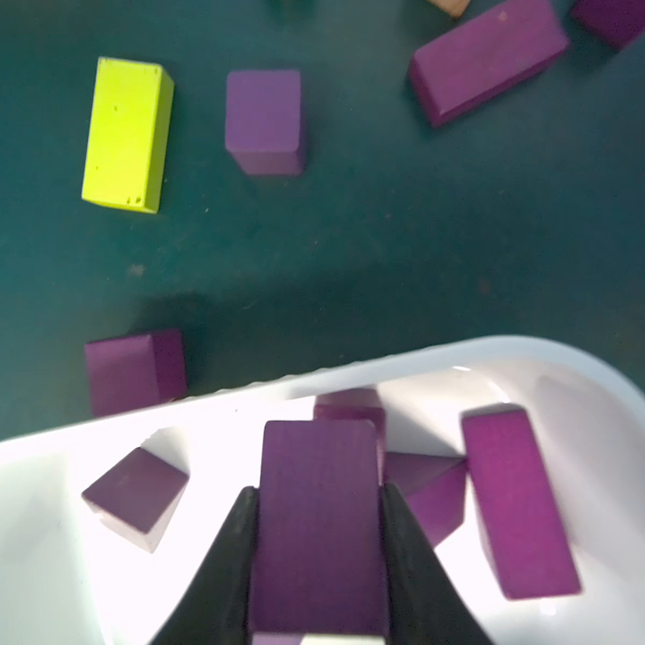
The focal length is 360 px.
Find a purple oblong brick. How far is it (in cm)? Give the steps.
Position in the image: (318, 589)
Edges: (258, 527), (380, 527)
Apparent span = 380 - 258 = 122 px
Actual span ≈ 2.6 cm
Depth = focal length × actual span / apparent span = 360 × 2.6 / 122 = 7.7 cm
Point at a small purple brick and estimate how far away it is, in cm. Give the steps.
Position in the image: (530, 547)
Edges: (482, 516), (553, 495)
Apparent span = √((553 - 482)² + (516 - 495)²) = 74 px
Actual span ≈ 2.8 cm
Depth = focal length × actual span / apparent span = 360 × 2.8 / 74 = 13.6 cm
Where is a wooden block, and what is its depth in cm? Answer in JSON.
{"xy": [132, 106], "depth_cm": 16.2}
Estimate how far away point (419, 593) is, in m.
0.064
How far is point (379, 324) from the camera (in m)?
0.171
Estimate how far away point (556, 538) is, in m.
0.141
